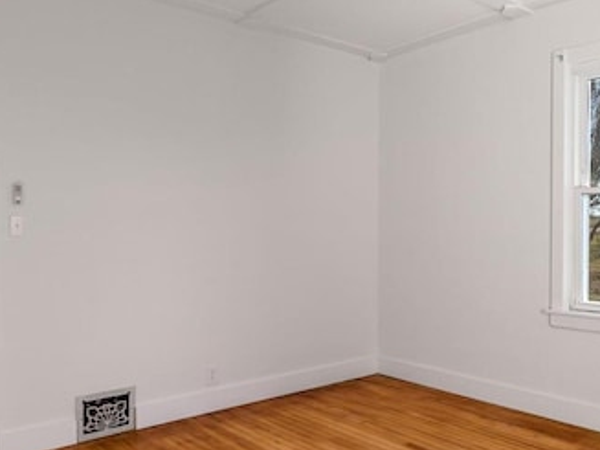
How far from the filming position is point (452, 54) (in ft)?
14.1

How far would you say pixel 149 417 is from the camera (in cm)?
364

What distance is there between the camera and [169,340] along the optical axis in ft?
12.3

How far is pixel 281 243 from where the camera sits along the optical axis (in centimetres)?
436

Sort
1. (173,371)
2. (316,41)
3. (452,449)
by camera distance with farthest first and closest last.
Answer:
(316,41) → (173,371) → (452,449)

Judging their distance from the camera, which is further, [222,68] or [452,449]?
[222,68]

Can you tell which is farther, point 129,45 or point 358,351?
point 358,351

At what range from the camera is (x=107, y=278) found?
11.6 feet

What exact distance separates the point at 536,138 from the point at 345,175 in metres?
1.62

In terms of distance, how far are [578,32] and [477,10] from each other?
2.24ft

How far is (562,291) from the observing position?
3.55 metres

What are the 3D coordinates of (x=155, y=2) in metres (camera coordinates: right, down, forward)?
(-0.93, -1.44, 3.73)

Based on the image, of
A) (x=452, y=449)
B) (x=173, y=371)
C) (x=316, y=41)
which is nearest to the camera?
(x=452, y=449)

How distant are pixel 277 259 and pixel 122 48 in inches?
71.4

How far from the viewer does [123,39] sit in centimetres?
363

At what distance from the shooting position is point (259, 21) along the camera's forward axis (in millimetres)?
4053

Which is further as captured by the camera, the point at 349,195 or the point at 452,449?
the point at 349,195

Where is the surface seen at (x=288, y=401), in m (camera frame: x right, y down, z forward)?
(-0.07, 1.32, 4.17)

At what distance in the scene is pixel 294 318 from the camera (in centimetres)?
441

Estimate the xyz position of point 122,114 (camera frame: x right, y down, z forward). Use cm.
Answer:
(-110, -69, 361)

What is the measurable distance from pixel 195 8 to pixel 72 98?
1042mm

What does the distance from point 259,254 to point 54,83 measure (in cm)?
175

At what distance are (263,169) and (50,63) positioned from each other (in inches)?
61.1
